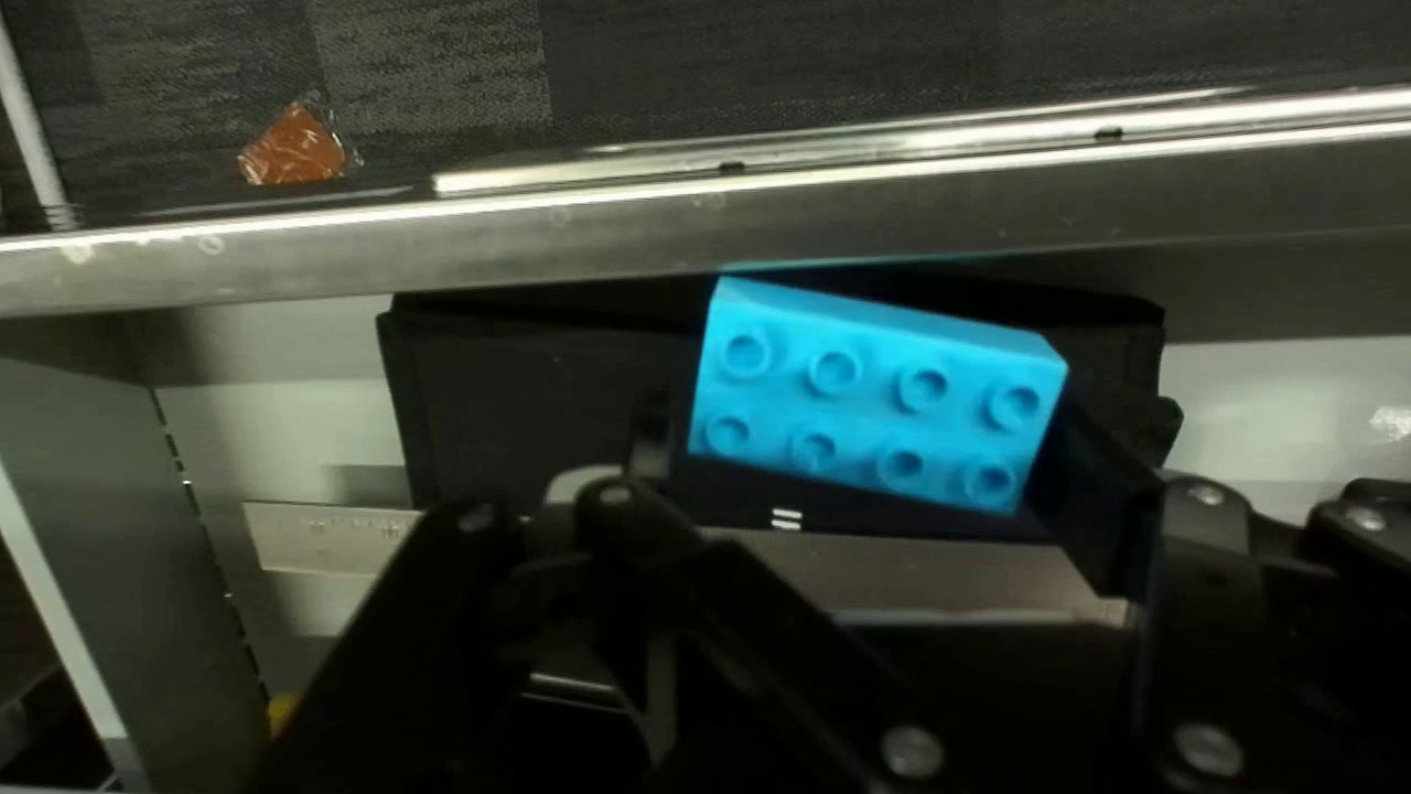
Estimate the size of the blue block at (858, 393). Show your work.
True size ~ 6.5 cm
Endpoints: (700, 363), (1045, 429)
Size in pixels = sqrt((1045 - 700)**2 + (429 - 363)**2) = 351 px
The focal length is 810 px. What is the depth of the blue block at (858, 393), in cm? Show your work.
Distance = focal length * true size / size in pixels = 810 * 6.5 / 351 = 15.0 cm
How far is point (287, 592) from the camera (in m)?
0.32
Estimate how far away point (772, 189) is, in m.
0.20
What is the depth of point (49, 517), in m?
0.25
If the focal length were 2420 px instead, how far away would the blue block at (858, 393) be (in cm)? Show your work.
Distance = focal length * true size / size in pixels = 2420 * 6.5 / 351 = 44.8 cm
